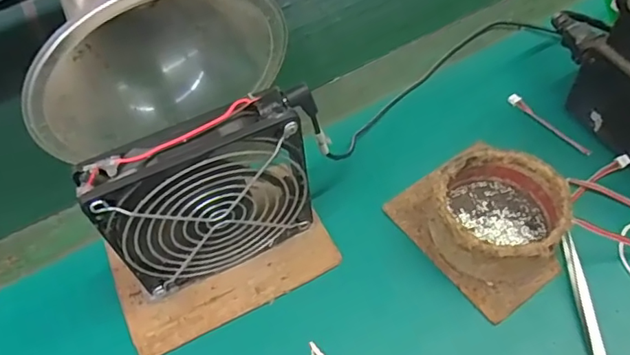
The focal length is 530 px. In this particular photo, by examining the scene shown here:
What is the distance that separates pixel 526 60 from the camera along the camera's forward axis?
1.521 feet

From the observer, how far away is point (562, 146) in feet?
1.34

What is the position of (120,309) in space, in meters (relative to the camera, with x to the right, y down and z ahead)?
(-0.130, 0.088, 0.354)

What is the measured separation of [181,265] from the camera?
33.3 centimetres

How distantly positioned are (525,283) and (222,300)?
199 mm

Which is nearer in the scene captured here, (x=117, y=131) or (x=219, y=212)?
(x=219, y=212)

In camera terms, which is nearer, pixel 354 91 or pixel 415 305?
pixel 415 305

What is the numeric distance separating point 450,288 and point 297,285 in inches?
3.98

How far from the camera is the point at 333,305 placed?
347 millimetres

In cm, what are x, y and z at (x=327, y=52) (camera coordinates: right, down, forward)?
(1.1, -11.6, 49.6)

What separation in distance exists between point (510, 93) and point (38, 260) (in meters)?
0.39

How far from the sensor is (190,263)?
0.34 m

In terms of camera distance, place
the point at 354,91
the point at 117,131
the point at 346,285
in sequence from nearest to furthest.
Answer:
the point at 346,285, the point at 117,131, the point at 354,91

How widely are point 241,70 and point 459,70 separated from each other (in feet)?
0.62

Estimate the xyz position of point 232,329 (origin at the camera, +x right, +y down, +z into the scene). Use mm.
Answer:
(-53, 98, 342)

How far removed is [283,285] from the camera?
35.7 cm

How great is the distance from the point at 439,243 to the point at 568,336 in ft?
0.31

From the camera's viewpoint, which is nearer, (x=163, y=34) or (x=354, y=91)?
(x=163, y=34)

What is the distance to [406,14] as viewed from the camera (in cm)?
51.3

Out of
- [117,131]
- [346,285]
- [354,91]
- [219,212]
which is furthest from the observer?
[354,91]

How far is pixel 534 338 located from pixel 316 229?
15.7 cm

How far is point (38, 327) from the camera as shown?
353mm

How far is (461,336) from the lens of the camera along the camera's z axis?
330 mm
